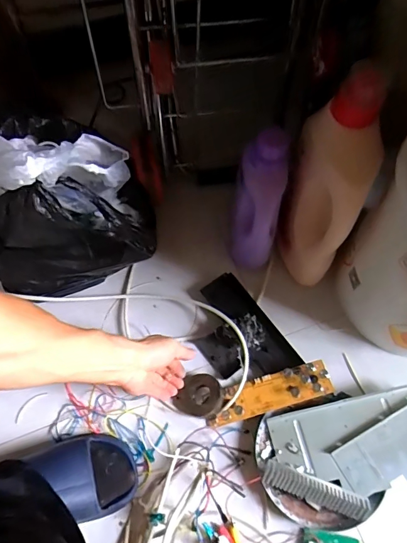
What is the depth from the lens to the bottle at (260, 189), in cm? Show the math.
Opposite edges: (273, 126), (245, 268)
Actual span parallel to the image plane ≈ 23.7 cm
Span in pixels = √((273 − 245)² + (268 − 126)²) = 145 px
Focal length ≈ 400 px
Distance from the camera = focal length × actual span ÷ span in pixels = 400 × 23.7 ÷ 145 = 65.4 cm
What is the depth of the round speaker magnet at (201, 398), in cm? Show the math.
Opposite edges: (172, 399), (223, 399)
Actual span parallel to the image plane ≈ 8.4 cm
Span in pixels = 223 − 172 = 51 px
Distance from the camera = focal length × actual span ÷ span in pixels = 400 × 8.4 ÷ 51 = 65.9 cm
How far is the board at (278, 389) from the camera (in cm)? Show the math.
Opposite edges: (207, 422), (333, 385)
Actual span parallel to the image plane ≈ 21.1 cm
Span in pixels = √((333 − 207)² + (422 − 385)²) = 131 px
Distance from the camera = focal length × actual span ÷ span in pixels = 400 × 21.1 ÷ 131 = 64.4 cm
